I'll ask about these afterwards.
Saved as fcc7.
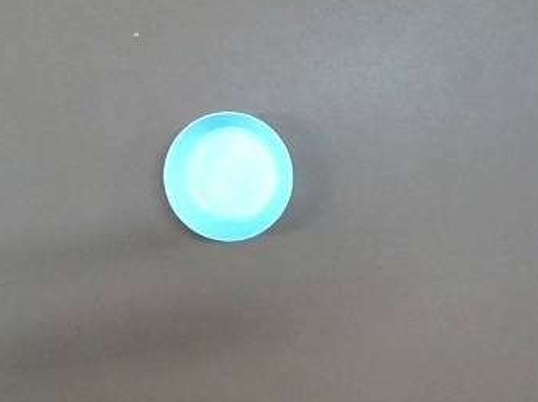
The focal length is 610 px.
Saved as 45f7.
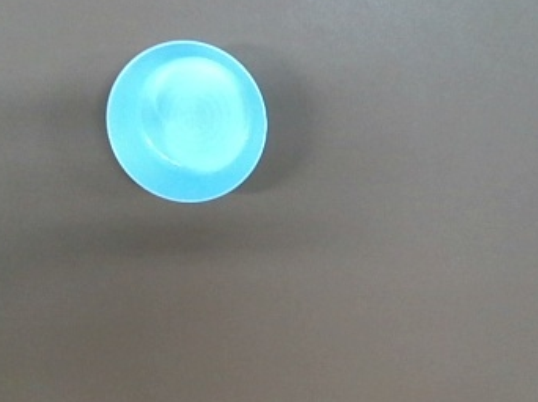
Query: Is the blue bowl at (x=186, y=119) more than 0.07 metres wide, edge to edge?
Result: yes
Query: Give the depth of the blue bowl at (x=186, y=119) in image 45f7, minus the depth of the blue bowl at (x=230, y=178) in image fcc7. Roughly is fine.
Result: -0.11 metres
